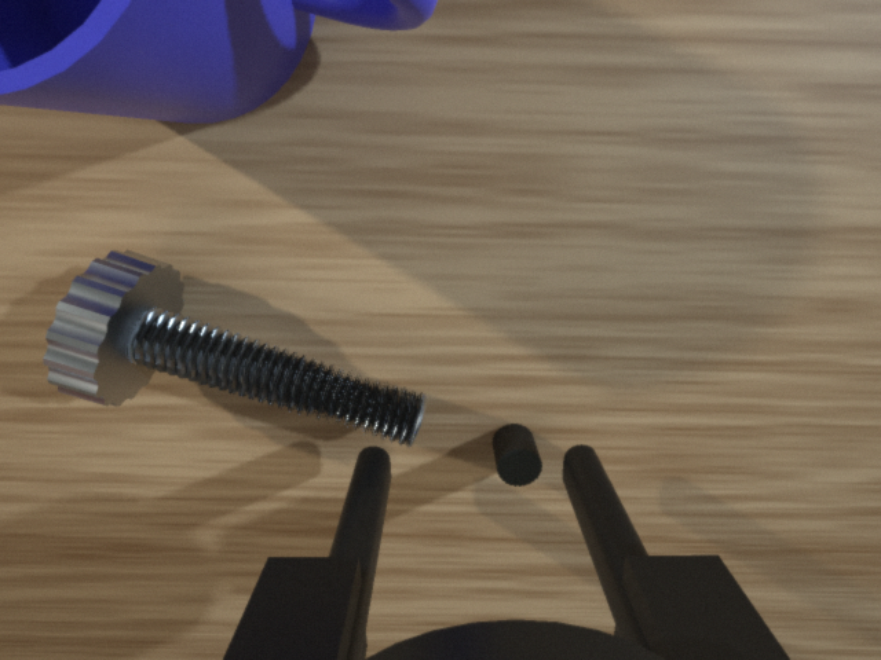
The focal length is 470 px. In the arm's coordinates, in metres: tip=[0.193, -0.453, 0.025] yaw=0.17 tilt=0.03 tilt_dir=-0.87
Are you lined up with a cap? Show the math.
Cap: at (516, 455)
Spot straight below the gripper: (471, 426)
Gap right in the image ≈ 0.016 m
Gap up in the image ≈ -0.002 m
Image right, in the arm's axes = (cos(yaw), sin(yaw)) = (cos(0.17), sin(0.17)) = (0.986, 0.169)
Image up, in the arm's axes = (-sin(yaw), cos(yaw)) = (-0.169, 0.986)
Move = gap right × image right + gap up × image up = 0.016 × (0.986, 0.169) + (-0.002) × (-0.169, 0.986) = (0.016, 0.001) m
Target = tip + move = (0.193, -0.453) + (0.016, 0.001) = (0.209, -0.452) m
Distance to move = √(0.016² + 0.001²) = 0.016 m
Lined up (within 0.02 m)? 0.016 < 0.02, so yes
